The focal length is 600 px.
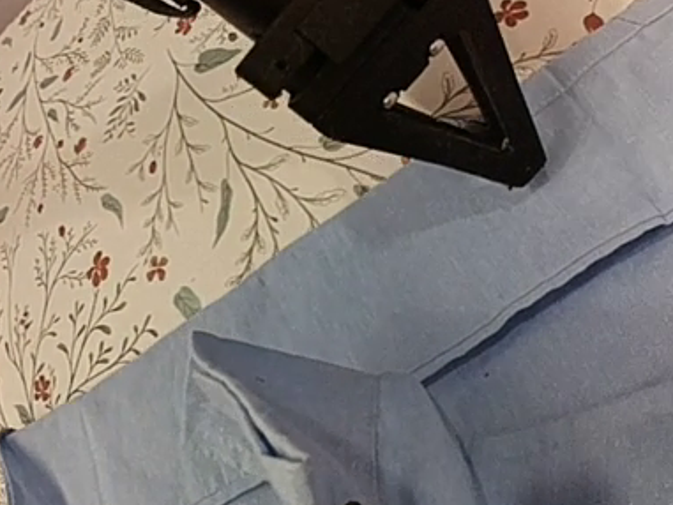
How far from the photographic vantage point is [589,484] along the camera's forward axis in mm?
172

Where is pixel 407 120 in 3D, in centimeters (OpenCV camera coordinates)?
(2.1, -3.9, 17.8)

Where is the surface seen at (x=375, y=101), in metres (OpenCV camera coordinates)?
(0.011, -0.043, 0.170)

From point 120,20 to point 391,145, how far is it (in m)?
0.305

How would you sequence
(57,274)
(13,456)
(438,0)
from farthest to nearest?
1. (57,274)
2. (13,456)
3. (438,0)

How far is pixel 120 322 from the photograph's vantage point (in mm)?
294

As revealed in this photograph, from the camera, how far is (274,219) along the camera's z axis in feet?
0.885

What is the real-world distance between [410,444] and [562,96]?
0.140 meters

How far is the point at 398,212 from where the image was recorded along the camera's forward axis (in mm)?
237

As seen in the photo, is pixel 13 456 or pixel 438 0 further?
pixel 13 456

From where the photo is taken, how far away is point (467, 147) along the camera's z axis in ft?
0.625

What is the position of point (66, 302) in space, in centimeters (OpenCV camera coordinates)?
(-15.3, 3.0, 31.9)

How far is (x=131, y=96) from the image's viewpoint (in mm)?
353

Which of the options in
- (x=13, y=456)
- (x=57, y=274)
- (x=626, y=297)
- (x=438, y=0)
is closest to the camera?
(x=438, y=0)

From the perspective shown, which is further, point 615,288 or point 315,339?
point 315,339

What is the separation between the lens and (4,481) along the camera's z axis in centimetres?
29.5

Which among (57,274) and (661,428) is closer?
(661,428)

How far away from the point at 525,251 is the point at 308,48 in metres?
0.108

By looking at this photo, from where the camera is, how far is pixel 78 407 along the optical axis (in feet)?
0.938

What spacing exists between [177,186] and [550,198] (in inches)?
7.43

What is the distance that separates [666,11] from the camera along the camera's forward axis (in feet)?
0.680

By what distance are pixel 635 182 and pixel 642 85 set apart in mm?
41

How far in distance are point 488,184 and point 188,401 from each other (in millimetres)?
156
